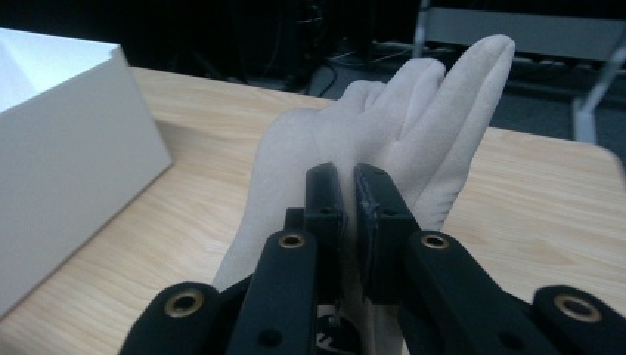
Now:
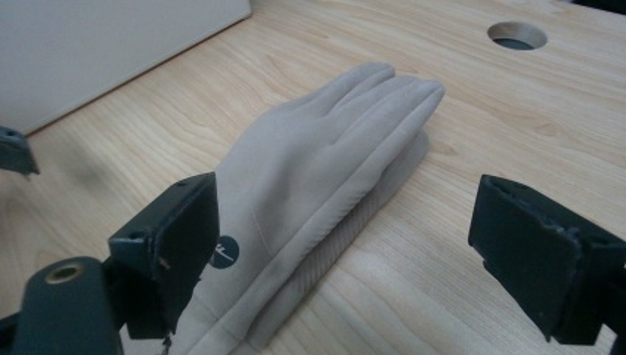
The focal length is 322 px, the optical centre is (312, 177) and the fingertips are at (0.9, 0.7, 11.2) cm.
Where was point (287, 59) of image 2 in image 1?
[216, 203]
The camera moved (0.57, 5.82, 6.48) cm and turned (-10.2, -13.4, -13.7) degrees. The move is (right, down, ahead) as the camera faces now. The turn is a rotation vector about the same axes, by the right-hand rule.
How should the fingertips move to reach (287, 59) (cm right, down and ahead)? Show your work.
Same point in image 1: (216, 203)
Lens distortion: small
Corrected for the turn = (216, 203) rotated by (10.2, 13.4, 13.7) degrees = (297, 132)
Disparity in y = 132 - 59 = 73 px
Pixels from centre = 132 - 177 = -45 px
Depth = (focal length × move down - pixels from centre × move ahead) / disparity = (322 × 5.82 - (-45) × 6.48) / 73 = (1874.04 - (-291.6)) / 73 = 2165.64 / 73 = 29.7 cm
Right of the camera = (x - centre x) × depth / focal length = (287 - 312) × 29.7 / 322 = -2.3 cm
Down from the camera = (y - centre y) × depth / focal length = (59 - 177) × 29.7 / 322 = -10.9 cm
From the fingertips = (right, down, depth) - fingertips = (-2.3, -10.9, 29.7) - (0.9, 0.7, 11.2) = (-3.2, -11.6, 18.5) cm
Between the fingers? no
